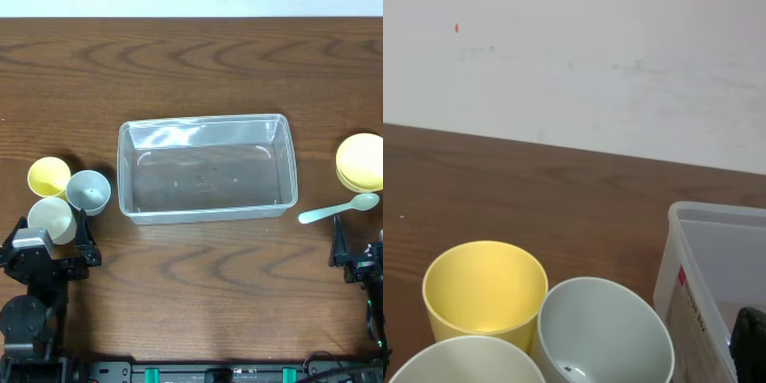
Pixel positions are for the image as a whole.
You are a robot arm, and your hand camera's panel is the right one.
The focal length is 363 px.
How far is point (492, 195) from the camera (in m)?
0.47
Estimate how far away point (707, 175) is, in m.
0.58
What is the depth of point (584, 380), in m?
0.26
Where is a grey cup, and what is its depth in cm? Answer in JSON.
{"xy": [604, 336], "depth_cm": 24.7}
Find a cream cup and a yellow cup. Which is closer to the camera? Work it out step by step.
Cream cup: at (468, 373), depth: about 19.0 cm
Yellow cup: at (483, 292), depth: about 26.6 cm
Compare the depths: 19.0 < 26.6
Answer: cream cup
